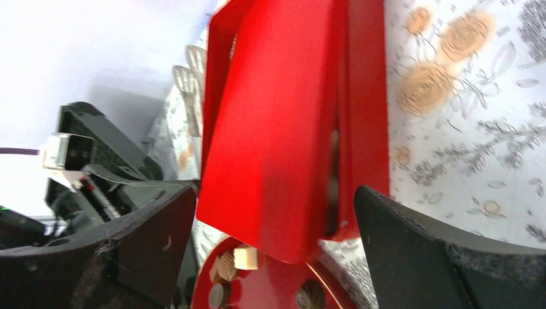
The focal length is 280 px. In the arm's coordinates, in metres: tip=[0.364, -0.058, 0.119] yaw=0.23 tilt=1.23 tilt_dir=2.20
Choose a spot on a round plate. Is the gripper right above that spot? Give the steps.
Round plate: pixel (266, 286)
Spot straight below the gripper: (303, 193)
Offset right in the image ≈ -0.146 m
Offset up in the image ≈ -0.097 m
Image right, in the arm's axes = (cos(yaw), sin(yaw)) = (cos(0.23), sin(0.23)) = (0.974, 0.228)
Image up, in the arm's axes = (-sin(yaw), cos(yaw)) = (-0.228, 0.974)
Move = offset right × image right + offset up × image up = -0.146 × (0.974, 0.228) + (-0.097) × (-0.228, 0.974) = (-0.120, -0.128) m
Goal = tip + move = (0.364, -0.058) + (-0.120, -0.128) = (0.244, -0.186) m
Distance to move = √((-0.120)² + (-0.128)²) = 0.175 m
Lined up (within 0.02 m)? 0.175 ≥ 0.02, so no
